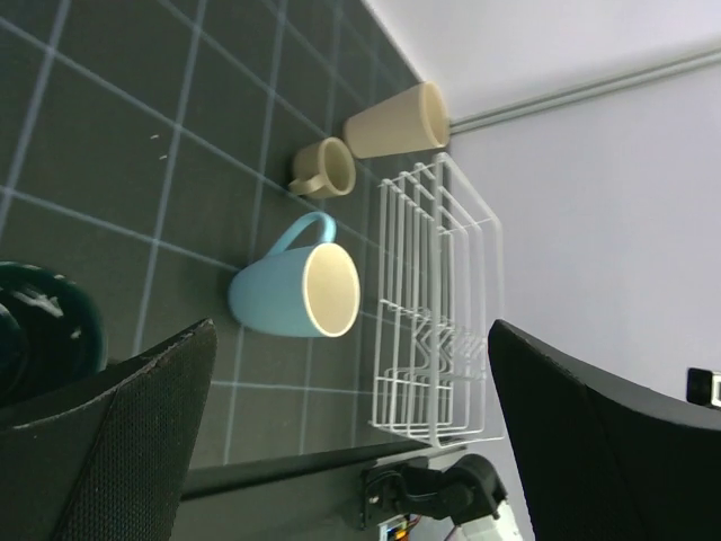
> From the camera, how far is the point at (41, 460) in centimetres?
6.6
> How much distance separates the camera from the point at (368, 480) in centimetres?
57.6
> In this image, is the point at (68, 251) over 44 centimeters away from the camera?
No.
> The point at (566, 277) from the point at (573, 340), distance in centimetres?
12.4
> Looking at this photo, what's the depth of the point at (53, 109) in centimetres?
30.4
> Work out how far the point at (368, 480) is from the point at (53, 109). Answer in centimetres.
52.2
